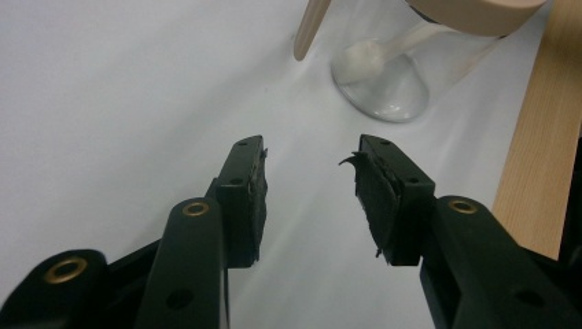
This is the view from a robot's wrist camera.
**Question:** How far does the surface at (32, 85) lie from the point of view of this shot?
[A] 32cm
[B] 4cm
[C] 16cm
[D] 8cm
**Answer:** [C] 16cm

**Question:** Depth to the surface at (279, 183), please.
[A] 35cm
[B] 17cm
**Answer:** [B] 17cm

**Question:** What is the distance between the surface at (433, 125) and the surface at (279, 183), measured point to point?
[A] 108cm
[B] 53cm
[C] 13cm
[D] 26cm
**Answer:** [C] 13cm

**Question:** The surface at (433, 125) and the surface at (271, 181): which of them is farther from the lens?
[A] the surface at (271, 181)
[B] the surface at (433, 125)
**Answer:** [B] the surface at (433, 125)

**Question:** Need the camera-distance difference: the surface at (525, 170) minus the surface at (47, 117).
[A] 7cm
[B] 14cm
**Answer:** [A] 7cm

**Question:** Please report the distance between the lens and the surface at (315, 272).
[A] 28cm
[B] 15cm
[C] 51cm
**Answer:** [B] 15cm

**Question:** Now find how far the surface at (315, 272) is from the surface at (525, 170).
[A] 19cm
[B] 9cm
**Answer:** [A] 19cm

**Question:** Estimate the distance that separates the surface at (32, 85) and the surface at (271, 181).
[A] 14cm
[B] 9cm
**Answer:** [A] 14cm

